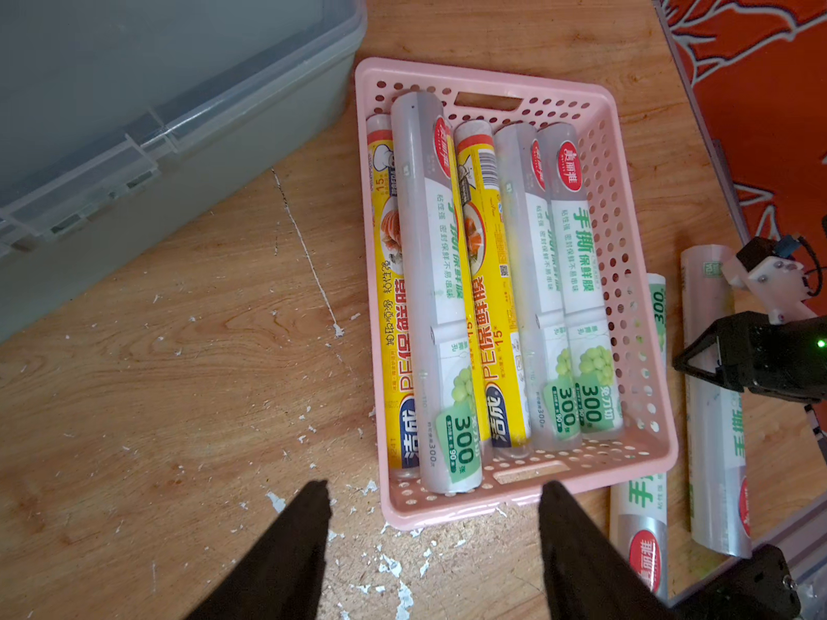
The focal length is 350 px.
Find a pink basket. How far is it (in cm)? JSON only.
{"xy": [608, 461], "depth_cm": 29.1}
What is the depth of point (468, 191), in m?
0.342
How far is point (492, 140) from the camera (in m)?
0.355
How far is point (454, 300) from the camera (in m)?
0.273
